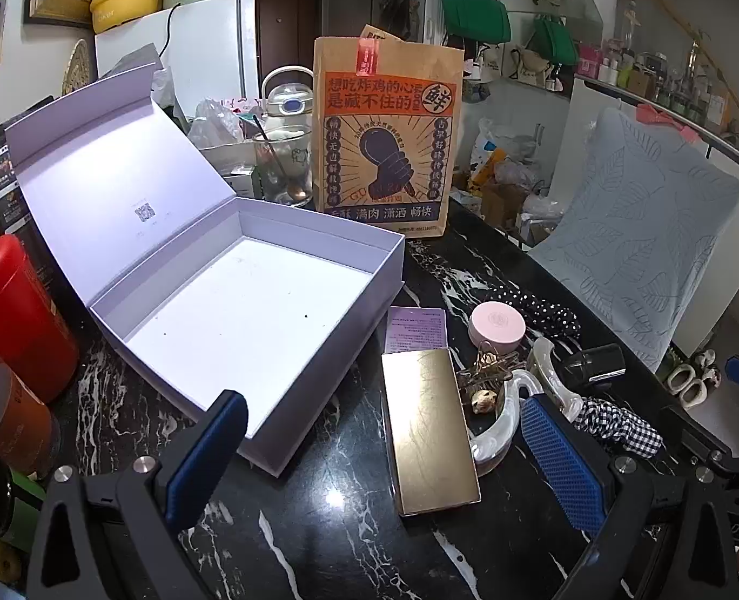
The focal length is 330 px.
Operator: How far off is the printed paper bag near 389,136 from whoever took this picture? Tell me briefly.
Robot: Somewhere near 31.4 centimeters.
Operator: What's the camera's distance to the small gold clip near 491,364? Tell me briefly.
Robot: Maybe 22.2 centimeters.
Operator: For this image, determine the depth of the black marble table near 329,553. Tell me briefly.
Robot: About 15.7 centimeters.
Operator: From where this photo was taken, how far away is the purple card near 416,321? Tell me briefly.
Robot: 27.9 centimeters from the camera.
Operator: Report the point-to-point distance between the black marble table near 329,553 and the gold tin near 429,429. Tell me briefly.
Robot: 10.2 centimeters
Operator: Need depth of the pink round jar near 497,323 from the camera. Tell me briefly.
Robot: Depth: 27.0 centimeters.
